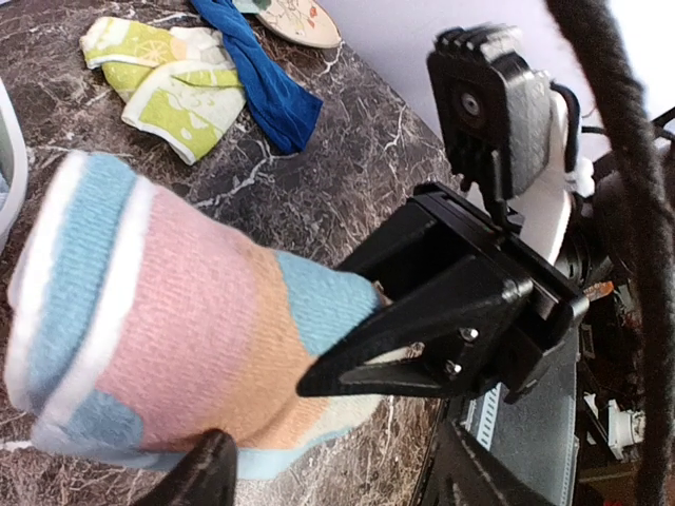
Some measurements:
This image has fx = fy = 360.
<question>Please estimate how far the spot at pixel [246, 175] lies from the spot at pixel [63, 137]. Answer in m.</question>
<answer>0.183 m</answer>
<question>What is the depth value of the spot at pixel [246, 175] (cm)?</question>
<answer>35.2 cm</answer>
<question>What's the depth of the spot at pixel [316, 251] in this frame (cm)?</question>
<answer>37.1 cm</answer>
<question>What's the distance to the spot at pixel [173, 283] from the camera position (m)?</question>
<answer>0.073 m</answer>
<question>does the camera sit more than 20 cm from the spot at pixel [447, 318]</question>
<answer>No</answer>
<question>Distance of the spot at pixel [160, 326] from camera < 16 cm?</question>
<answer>Yes</answer>
